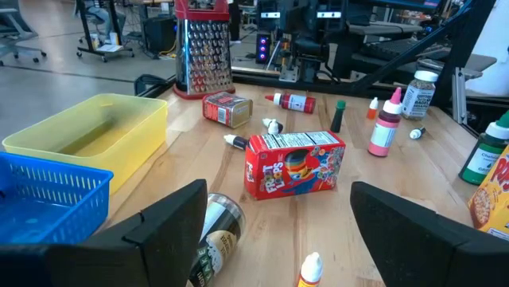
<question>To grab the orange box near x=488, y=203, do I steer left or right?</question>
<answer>Right, that's it.</answer>
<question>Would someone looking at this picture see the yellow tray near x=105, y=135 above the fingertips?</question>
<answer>Yes.</answer>
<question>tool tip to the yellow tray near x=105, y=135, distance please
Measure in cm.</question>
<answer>It's 37.4 centimetres.</answer>
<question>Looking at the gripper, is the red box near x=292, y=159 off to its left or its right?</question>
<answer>Right, as far as I can tell.</answer>
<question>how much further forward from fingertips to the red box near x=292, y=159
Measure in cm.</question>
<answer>17.7 centimetres or so.</answer>
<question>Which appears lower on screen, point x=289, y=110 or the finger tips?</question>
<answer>In the 2D image, the finger tips appear lower than point x=289, y=110.</answer>
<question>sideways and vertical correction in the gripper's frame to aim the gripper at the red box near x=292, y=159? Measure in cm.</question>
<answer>To center the red box near x=292, y=159 on the tool axis, the gripper moves 3.0 centimetres right and 6.0 centimetres down.</answer>
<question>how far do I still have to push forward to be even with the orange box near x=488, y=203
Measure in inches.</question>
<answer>It's 6.0 inches.</answer>
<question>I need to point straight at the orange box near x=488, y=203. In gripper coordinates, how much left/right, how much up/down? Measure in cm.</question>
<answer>The gripper should go 25.1 centimetres right and 10.2 centimetres down.</answer>
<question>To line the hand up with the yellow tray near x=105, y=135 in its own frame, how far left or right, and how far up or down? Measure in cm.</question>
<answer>Go 24.3 centimetres left and 6.2 centimetres down.</answer>
